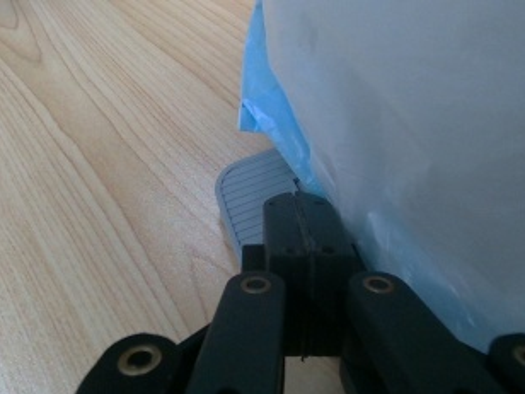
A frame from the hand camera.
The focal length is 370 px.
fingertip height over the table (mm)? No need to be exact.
18 mm
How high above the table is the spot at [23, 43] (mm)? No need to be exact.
0 mm
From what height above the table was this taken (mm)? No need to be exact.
113 mm
